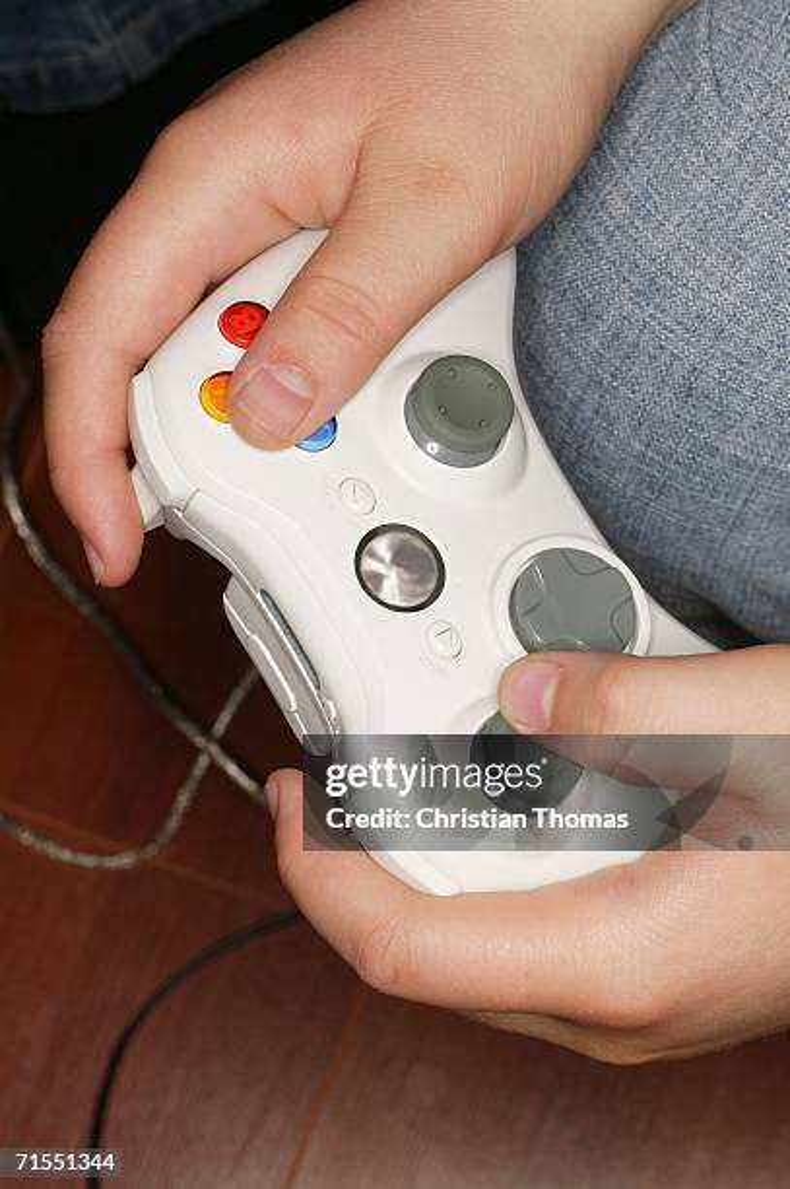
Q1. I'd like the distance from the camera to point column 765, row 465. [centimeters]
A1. 43.2 cm

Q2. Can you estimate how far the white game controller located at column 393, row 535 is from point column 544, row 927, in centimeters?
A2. 8.5 cm

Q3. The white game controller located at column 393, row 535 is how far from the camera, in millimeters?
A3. 418 mm

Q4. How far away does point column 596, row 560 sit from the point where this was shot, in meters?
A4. 0.424 m

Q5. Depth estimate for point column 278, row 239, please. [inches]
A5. 17.3 in

